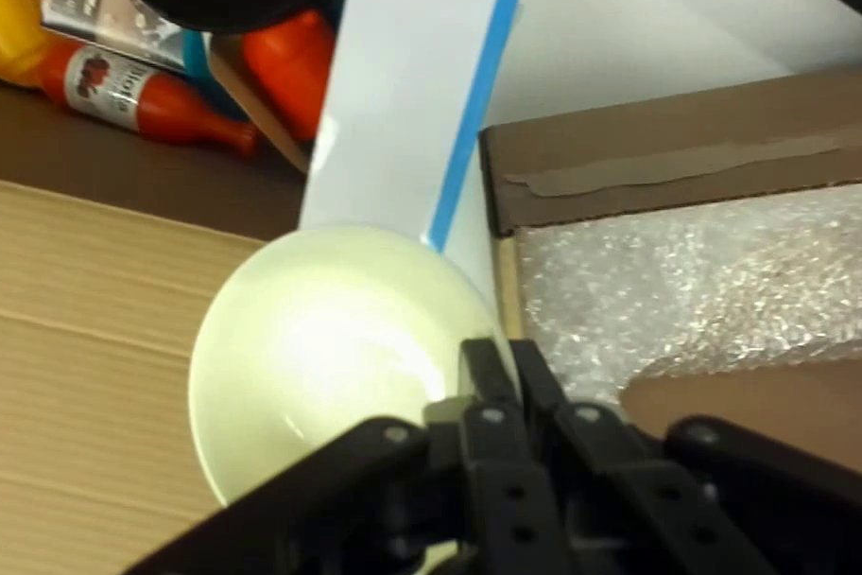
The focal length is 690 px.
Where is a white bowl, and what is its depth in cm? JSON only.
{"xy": [346, 313], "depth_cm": 18.4}
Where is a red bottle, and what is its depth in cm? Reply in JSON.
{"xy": [97, 83], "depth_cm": 31.8}
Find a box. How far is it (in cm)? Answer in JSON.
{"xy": [829, 129], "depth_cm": 27.1}
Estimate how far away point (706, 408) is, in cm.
34.8
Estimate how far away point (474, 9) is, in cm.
20.3
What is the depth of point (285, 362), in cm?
18.9
